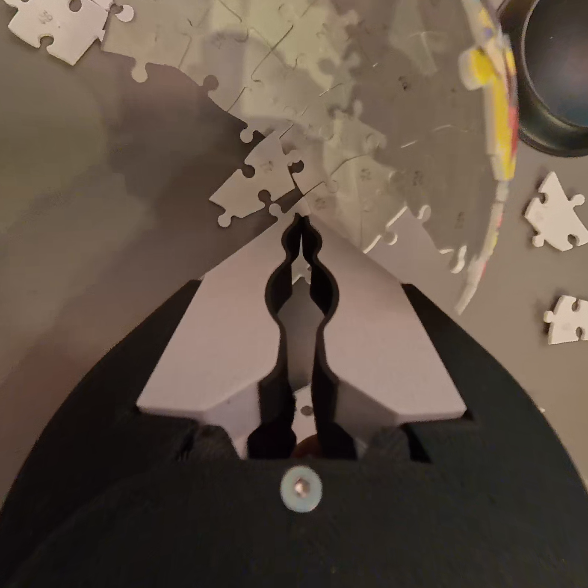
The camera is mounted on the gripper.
### At what distance from the camera does the grey table at <22, 197> appear?
1) 9.4 cm 2) 6.4 cm 3) 20.5 cm 4) 13.9 cm
4)

### Compute the depth of point <367, 216> in camera coordinates.
1) 13.7 cm 2) 29.7 cm
1)

### What depth would a depth sensor at the camera report for point <47, 1>?
1) 12.7 cm 2) 48.7 cm 3) 24.9 cm
1)

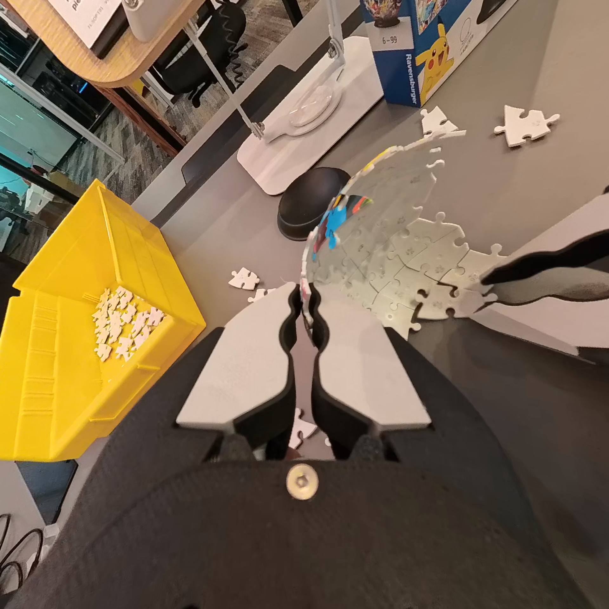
### At what distance from the camera does the half-built puzzle ball at <379, 244> appear?
1) 17.7 cm 2) 37.9 cm 3) 55.4 cm 4) 25.9 cm
1)

### Compute the depth of point <384, 320> in camera coordinates.
1) 12.8 cm 2) 35.8 cm 3) 25.4 cm 4) 18.0 cm
4)

### What depth would a depth sensor at the camera report for point <296, 104>?
1) 15.6 cm 2) 74.4 cm 3) 34.1 cm
3)

